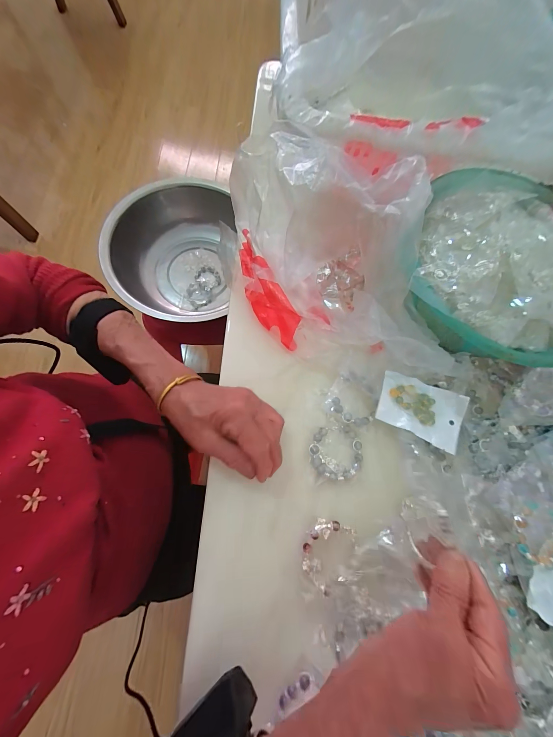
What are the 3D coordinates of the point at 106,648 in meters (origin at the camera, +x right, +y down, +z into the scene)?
(-0.525, 0.865, 0.820)

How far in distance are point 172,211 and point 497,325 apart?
659 mm

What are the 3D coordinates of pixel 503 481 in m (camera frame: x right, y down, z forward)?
(0.236, 0.118, 0.276)

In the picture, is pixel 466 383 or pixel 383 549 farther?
pixel 466 383

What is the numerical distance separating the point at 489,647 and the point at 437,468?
0.142 m

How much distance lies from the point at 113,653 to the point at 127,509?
0.918 m

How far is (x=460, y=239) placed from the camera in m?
0.263

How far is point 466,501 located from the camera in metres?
0.272

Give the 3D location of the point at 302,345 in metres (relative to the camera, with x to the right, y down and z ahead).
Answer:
(0.033, -0.028, 0.329)

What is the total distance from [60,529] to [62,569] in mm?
29

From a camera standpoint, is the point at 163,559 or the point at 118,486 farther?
the point at 163,559

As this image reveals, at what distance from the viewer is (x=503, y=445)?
31.4cm

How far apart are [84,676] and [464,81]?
160.1 centimetres

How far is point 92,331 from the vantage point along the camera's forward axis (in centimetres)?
28.1

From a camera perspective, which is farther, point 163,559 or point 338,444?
point 163,559

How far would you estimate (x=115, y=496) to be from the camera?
29.8cm

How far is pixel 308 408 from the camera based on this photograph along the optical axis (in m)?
0.310

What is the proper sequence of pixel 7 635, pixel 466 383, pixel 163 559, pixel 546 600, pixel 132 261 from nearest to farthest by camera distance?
1. pixel 7 635
2. pixel 546 600
3. pixel 466 383
4. pixel 163 559
5. pixel 132 261

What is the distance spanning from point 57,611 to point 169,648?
0.826 metres

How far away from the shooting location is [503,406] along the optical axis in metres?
0.317

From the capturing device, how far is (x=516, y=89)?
337mm

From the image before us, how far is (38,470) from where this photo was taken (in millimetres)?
202

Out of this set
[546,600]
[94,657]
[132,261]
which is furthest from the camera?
[94,657]
